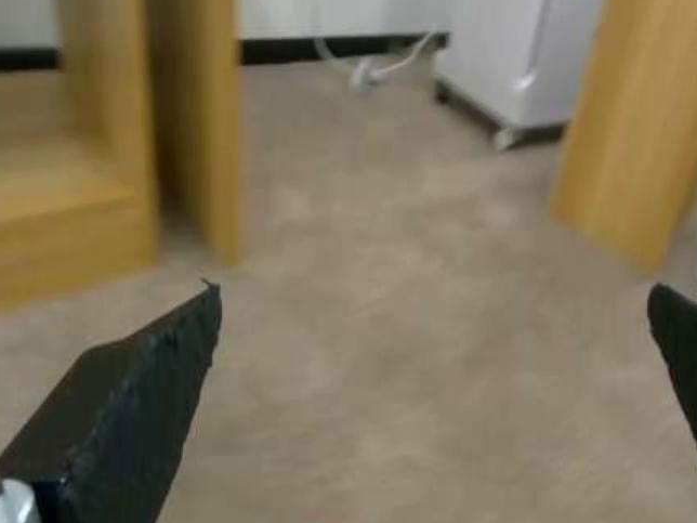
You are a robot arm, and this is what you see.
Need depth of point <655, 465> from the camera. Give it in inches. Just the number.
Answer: 24.2
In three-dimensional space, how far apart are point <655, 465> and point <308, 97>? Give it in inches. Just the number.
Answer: 37.5
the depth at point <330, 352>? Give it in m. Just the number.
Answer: 0.680
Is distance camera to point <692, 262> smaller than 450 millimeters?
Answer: Nope.
